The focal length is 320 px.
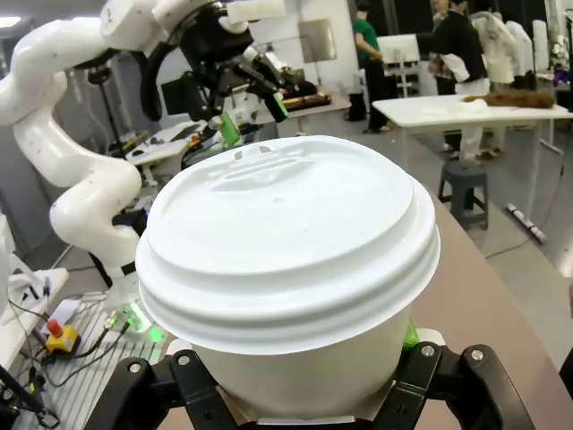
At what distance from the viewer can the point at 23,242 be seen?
2702 millimetres

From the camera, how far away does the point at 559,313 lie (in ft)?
4.18

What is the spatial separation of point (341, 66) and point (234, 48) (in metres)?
6.34

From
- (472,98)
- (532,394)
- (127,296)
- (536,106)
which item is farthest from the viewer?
(472,98)

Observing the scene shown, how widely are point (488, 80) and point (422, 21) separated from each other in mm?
3974

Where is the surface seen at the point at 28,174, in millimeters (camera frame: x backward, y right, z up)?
(-2738, -2833, 521)

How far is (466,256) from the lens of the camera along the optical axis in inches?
21.63

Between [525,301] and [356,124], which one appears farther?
[356,124]

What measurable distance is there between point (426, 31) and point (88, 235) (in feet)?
22.41

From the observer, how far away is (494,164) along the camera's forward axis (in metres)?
2.97

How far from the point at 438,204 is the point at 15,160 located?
377.3cm

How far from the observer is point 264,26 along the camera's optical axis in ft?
17.99

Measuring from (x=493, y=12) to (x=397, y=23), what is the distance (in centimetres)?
340.9

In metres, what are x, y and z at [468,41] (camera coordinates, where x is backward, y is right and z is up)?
(-2.184, 1.560, 1.545)

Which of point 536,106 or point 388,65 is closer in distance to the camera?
point 536,106

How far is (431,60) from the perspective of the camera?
2.84 meters

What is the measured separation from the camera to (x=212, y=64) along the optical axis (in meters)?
0.37

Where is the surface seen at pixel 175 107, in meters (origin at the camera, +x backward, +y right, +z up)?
(-2.922, -1.090, 1.118)

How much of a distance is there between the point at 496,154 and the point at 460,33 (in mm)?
1563

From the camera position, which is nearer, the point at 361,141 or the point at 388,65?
the point at 361,141

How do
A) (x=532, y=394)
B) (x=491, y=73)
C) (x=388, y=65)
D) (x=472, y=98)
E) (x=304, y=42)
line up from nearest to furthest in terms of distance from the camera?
(x=532, y=394) → (x=472, y=98) → (x=491, y=73) → (x=388, y=65) → (x=304, y=42)

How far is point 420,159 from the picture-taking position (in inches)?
132.15

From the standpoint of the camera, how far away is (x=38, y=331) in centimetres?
68.3
